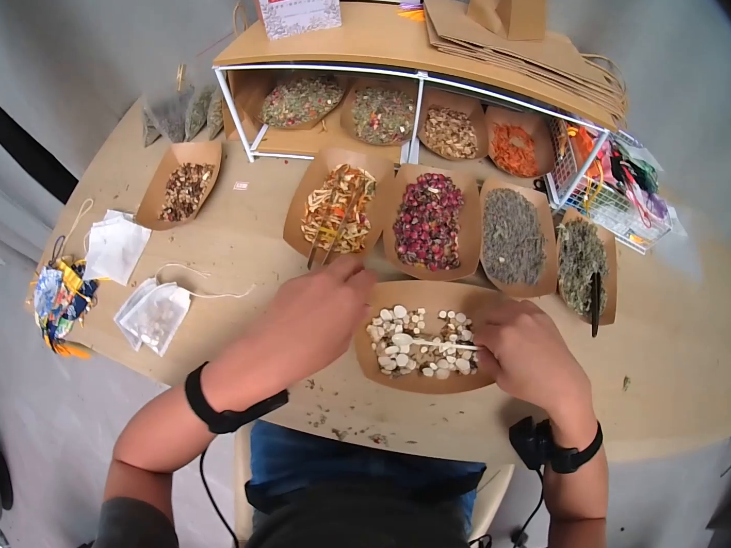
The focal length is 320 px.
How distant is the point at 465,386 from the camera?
34.1 centimetres

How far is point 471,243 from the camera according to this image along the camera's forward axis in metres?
0.390

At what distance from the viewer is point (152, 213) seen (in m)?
0.424

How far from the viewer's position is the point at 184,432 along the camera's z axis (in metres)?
0.222

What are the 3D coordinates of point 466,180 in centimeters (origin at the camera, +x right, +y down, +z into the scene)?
(15.6, -14.1, 45.5)

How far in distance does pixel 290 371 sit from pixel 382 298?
0.544 ft

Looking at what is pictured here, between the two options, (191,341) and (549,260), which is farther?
(549,260)

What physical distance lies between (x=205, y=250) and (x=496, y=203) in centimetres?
41.9

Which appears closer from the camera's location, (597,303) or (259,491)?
(597,303)

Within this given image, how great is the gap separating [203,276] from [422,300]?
0.942 feet

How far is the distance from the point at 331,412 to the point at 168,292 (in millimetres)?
256

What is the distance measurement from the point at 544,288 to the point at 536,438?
193mm

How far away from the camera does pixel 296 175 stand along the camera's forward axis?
18.17 inches

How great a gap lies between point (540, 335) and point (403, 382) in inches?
6.23

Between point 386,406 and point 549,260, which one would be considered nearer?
point 386,406

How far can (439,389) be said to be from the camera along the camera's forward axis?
0.339 metres

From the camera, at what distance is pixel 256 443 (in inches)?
17.88

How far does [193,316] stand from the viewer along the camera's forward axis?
1.200ft

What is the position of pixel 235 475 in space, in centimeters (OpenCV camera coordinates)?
(-23.5, 38.3, 47.8)

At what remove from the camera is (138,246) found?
400 millimetres

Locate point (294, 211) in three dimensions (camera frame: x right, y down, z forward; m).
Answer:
(-0.092, -0.082, 0.403)
